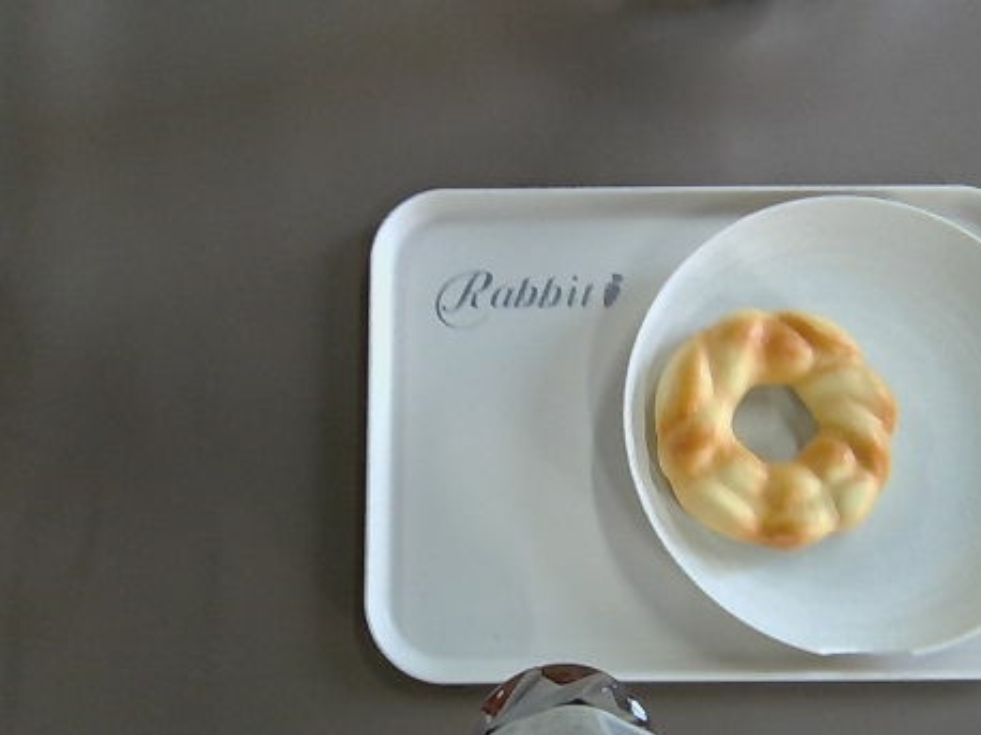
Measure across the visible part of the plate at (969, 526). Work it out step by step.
Real size ≈ 20.0 cm
Edges: (850, 197), (862, 651)
Apparent size = √((862 − 850)² + (651 − 197)²) = 454 px
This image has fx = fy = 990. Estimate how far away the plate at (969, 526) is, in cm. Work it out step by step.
Depth = focal length × real size / apparent size = 990 × 20.0 / 454 = 43.6 cm
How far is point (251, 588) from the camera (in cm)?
43.9
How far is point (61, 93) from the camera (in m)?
0.482
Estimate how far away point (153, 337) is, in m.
0.460
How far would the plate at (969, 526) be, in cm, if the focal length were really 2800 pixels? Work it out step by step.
Depth = focal length × real size / apparent size = 2800 × 20.0 / 454 = 123.3 cm
